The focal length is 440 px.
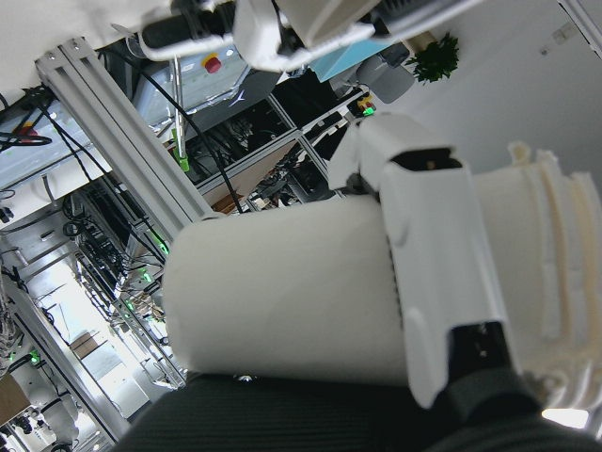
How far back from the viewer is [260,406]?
119 mm

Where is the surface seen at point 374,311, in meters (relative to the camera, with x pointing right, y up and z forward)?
(0.018, -0.021, 0.111)

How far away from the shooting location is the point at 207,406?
0.395 ft

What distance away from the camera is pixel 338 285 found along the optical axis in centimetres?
11.3

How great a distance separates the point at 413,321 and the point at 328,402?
0.04 meters

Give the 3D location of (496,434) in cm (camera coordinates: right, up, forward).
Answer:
(3.6, -3.8, 8.0)

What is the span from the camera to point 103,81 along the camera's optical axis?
53.8cm

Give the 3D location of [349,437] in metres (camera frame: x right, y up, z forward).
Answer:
(0.012, -0.054, 0.114)

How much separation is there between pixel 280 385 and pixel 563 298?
0.08 metres

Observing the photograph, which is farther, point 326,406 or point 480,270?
point 326,406

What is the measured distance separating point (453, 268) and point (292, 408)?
59 millimetres

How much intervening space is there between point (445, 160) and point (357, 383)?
0.07 m

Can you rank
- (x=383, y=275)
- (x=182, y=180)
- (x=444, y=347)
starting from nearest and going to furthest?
(x=444, y=347)
(x=383, y=275)
(x=182, y=180)

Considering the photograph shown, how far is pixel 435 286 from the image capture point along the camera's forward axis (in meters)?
0.09

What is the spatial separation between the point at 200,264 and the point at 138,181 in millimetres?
438

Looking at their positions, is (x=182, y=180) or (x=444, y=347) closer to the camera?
(x=444, y=347)

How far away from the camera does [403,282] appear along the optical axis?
9.8cm

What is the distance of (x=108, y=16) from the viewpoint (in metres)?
0.55

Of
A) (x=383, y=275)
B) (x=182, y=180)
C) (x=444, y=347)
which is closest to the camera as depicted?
(x=444, y=347)

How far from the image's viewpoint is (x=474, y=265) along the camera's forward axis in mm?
90

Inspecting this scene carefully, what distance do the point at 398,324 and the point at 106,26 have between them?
605 millimetres

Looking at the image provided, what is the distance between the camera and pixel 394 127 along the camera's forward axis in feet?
0.39

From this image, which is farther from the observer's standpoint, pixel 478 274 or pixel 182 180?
pixel 182 180
